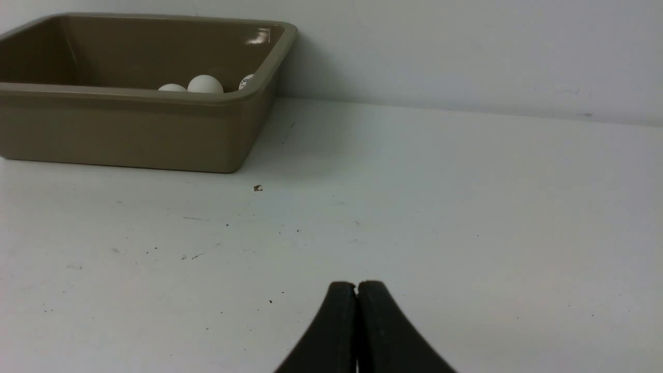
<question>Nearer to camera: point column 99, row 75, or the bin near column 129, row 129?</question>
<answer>bin near column 129, row 129</answer>
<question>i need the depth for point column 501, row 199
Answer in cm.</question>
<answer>42.3</answer>
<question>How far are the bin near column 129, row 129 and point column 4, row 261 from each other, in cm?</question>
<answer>14.1</answer>
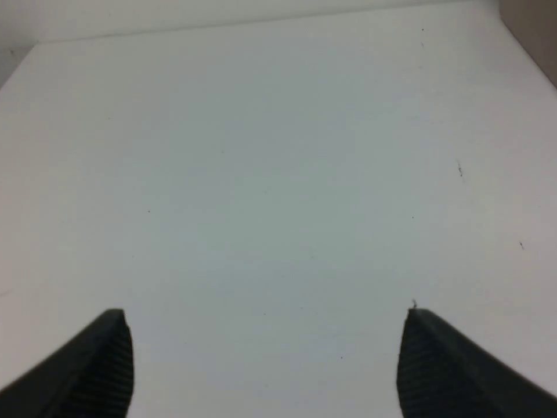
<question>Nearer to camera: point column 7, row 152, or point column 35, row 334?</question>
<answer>point column 35, row 334</answer>
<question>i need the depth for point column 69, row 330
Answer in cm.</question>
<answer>27.3</answer>
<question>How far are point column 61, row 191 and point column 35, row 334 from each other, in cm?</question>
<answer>12.0</answer>
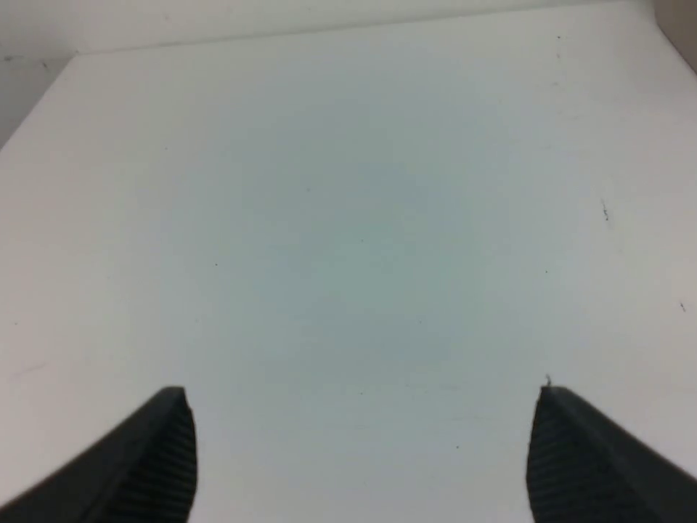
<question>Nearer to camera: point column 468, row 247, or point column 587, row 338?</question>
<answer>point column 587, row 338</answer>
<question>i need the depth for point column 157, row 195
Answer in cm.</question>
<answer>39.6</answer>
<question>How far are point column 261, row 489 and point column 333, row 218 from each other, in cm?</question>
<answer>16.1</answer>
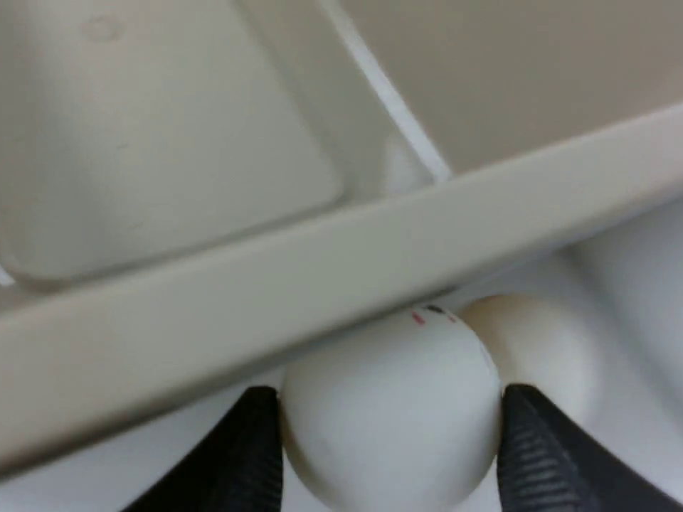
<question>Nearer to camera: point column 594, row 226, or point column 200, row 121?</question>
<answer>point column 594, row 226</answer>
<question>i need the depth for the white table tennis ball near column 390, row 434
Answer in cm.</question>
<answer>10.0</answer>
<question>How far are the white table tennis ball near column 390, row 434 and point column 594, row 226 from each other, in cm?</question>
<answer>4.4</answer>
